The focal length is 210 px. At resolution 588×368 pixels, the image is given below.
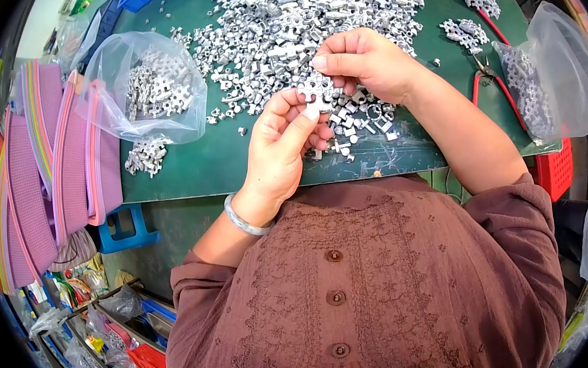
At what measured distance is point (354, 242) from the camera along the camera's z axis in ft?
0.573

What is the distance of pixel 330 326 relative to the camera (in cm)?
13.3

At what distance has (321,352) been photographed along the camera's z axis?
0.401 feet

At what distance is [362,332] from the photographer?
0.123 meters

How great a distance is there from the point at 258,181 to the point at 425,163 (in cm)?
21.1

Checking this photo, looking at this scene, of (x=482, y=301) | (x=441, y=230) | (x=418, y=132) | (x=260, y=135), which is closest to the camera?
(x=482, y=301)

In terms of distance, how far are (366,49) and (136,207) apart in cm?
135.3

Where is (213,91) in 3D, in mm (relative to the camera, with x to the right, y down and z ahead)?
(-127, -142, 293)

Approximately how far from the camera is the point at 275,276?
0.170 metres

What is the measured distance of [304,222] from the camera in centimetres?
20.8

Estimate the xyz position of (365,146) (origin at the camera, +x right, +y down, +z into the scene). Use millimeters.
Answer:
(90, -48, 257)

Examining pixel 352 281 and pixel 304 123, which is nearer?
pixel 352 281

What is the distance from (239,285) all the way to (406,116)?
27.3 centimetres

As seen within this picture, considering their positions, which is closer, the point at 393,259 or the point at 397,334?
the point at 397,334

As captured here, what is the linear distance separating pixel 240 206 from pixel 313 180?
103 mm

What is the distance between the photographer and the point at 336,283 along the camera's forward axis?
15.3 cm

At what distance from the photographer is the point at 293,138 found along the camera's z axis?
18.9 cm

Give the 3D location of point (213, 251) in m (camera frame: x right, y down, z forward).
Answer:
(-0.104, 0.088, 0.254)

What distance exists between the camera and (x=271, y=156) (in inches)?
7.59

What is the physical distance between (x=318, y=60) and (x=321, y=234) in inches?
6.40

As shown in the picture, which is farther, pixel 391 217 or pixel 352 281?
pixel 391 217

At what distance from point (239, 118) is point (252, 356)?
0.282 metres

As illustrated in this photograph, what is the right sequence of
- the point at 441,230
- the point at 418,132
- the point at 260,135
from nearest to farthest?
the point at 441,230, the point at 260,135, the point at 418,132
